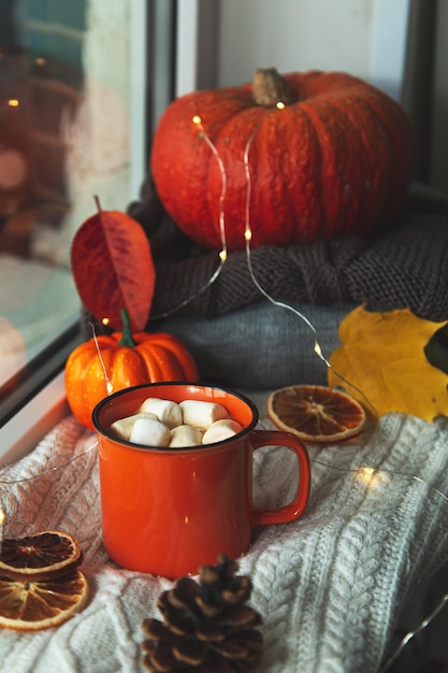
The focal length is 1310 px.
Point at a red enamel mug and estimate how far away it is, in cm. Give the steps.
Position in the image: (185, 486)
Edge pixels: (101, 505), (307, 458)
Apparent size = sqrt((307 - 101)**2 + (505 - 458)**2) = 211 px
Actual size ~ 10.9 cm
Depth = focal length * actual size / apparent size = 1310 * 10.9 / 211 = 67.7 cm
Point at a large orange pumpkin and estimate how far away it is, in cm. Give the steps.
Position in the image: (287, 159)
Edge pixels: (152, 170), (412, 148)
Apparent size = sqrt((412 - 152)**2 + (170 - 148)**2) = 261 px
Actual size ~ 18.0 cm
Depth = focal length * actual size / apparent size = 1310 * 18.0 / 261 = 90.3 cm
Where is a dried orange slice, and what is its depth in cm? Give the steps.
Position in the image: (316, 413)
Edge pixels: (266, 404), (366, 420)
Apparent size = sqrt((366 - 266)**2 + (420 - 404)**2) = 101 px
Actual size ~ 6.3 cm
Depth = focal length * actual size / apparent size = 1310 * 6.3 / 101 = 81.7 cm
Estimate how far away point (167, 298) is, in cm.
86.8
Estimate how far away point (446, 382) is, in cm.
81.4
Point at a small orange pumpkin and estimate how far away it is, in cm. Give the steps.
Position in the image: (123, 367)
Edge pixels: (66, 385), (185, 347)
Apparent size = sqrt((185 - 66)**2 + (385 - 347)**2) = 125 px
Actual size ~ 7.7 cm
Depth = focal length * actual size / apparent size = 1310 * 7.7 / 125 = 80.7 cm
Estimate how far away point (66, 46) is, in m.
1.043
